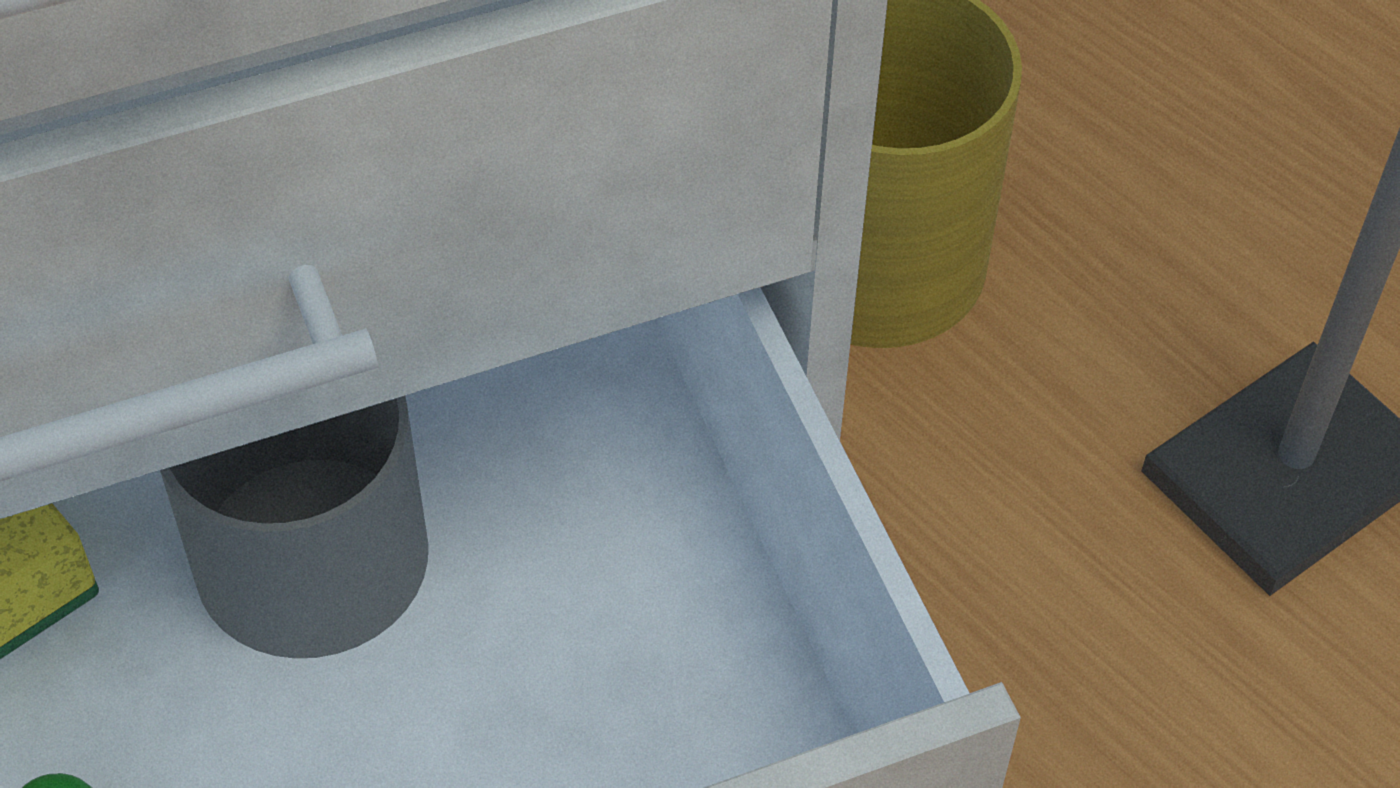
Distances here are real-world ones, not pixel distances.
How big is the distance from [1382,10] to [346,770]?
1.833 feet

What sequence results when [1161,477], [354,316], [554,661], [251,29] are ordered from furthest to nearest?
1. [1161,477]
2. [554,661]
3. [354,316]
4. [251,29]

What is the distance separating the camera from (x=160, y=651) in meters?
0.818

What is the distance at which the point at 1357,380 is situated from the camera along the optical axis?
2.945 ft

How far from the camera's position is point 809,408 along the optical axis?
75.0cm

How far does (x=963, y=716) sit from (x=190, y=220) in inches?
9.80

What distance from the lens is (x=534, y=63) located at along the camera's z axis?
606 millimetres

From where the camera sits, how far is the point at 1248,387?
2.932 ft

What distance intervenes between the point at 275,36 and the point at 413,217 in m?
0.084

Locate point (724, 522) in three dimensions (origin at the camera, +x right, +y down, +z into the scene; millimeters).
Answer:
(9, 46, 851)

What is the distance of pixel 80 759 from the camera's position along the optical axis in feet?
2.605

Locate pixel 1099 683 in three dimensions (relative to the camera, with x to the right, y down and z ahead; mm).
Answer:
(141, 102, 836)

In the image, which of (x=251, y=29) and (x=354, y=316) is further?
(x=354, y=316)

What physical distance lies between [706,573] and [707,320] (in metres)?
0.090

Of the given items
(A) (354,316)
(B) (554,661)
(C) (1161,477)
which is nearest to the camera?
(A) (354,316)

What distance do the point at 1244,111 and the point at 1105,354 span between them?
0.145 m

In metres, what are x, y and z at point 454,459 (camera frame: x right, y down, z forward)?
(-0.090, 0.024, 0.865)

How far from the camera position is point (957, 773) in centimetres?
67.4

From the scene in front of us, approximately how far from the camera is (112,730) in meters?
0.800

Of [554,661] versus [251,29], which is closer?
[251,29]

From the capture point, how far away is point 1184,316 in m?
0.931

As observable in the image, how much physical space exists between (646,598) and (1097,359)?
21.0 cm
